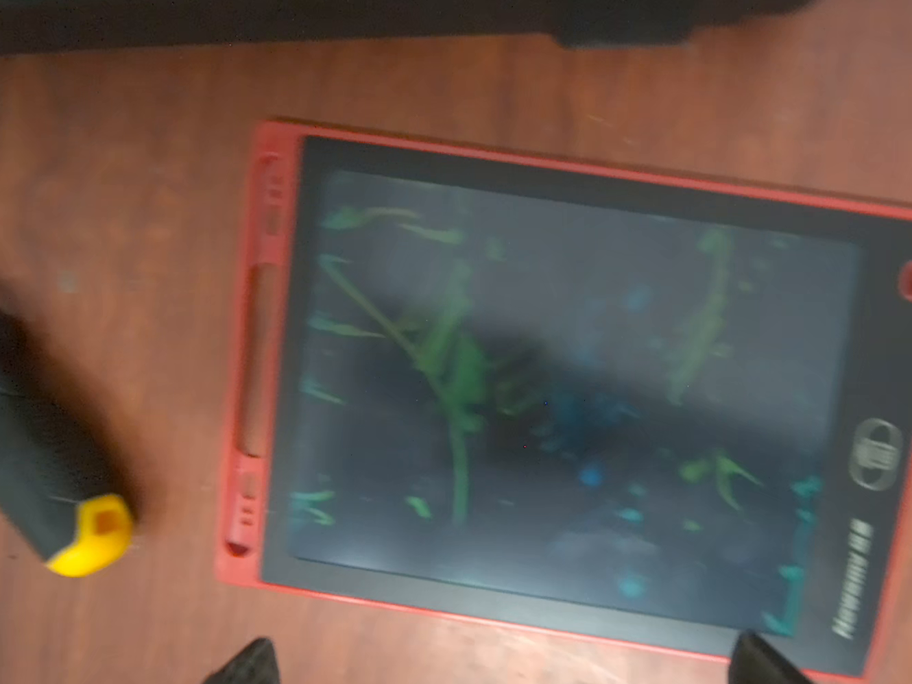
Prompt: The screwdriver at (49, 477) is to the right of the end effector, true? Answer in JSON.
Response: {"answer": false}

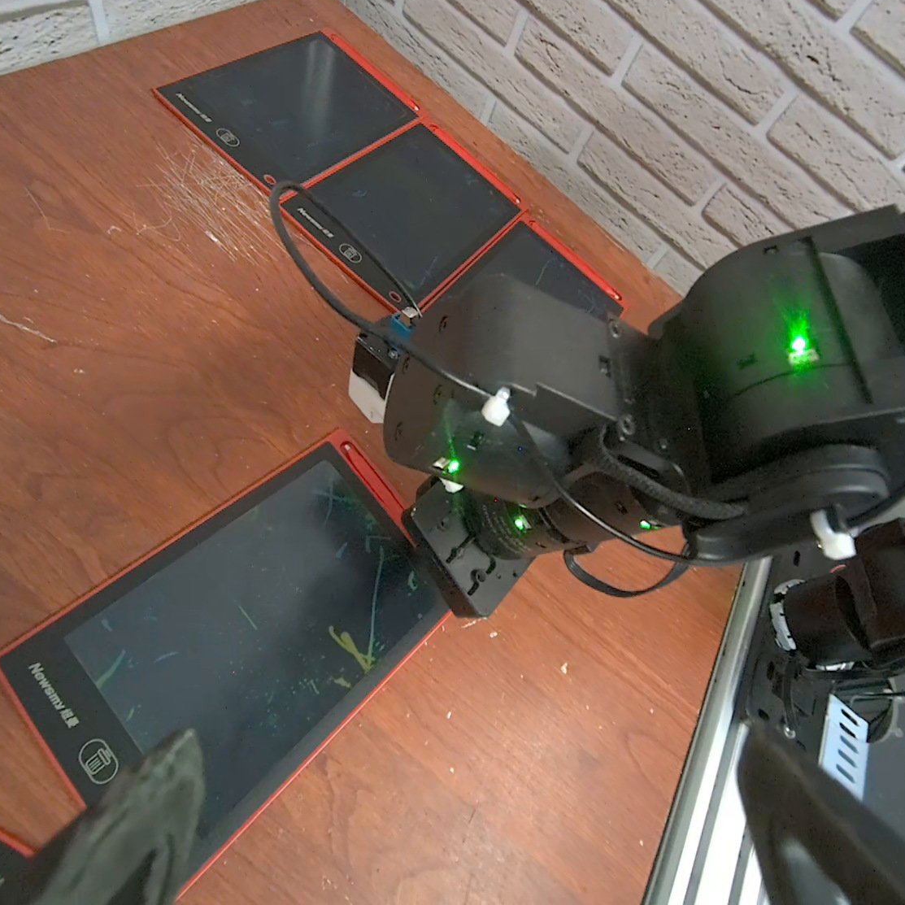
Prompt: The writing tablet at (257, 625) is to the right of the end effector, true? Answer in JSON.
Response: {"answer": false}

